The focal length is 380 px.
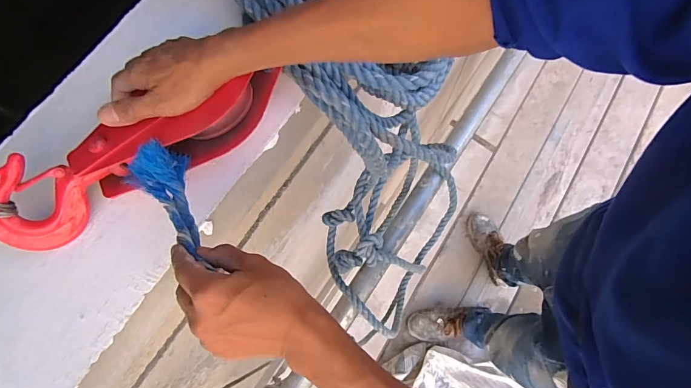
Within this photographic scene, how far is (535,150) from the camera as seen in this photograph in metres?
1.501

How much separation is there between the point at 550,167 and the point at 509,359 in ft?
3.270

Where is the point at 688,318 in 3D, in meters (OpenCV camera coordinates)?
(0.228, 0.083, 0.253)

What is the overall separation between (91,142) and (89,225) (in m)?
0.102

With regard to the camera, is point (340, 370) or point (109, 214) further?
point (109, 214)

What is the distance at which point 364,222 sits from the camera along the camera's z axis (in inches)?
31.74

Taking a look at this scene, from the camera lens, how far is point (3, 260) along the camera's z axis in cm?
43.0

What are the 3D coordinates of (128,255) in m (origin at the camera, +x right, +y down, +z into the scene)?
(-0.246, 0.070, 0.433)

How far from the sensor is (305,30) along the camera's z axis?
31.8 cm

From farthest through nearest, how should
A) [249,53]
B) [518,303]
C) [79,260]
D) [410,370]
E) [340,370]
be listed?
1. [518,303]
2. [410,370]
3. [79,260]
4. [249,53]
5. [340,370]

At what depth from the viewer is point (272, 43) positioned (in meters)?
0.330

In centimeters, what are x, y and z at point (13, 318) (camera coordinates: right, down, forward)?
(-35.9, 13.5, 41.2)

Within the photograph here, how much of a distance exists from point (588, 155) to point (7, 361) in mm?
1727

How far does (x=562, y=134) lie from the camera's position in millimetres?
1487

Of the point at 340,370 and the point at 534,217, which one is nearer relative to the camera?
the point at 340,370

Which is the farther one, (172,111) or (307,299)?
(172,111)

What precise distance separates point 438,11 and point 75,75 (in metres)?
0.467

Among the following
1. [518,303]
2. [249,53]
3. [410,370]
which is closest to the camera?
[249,53]

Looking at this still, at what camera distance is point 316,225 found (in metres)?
1.176

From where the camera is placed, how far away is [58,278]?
16.83 inches

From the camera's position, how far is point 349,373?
0.280 metres

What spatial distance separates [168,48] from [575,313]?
56.3cm

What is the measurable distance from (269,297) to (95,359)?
24.8 cm
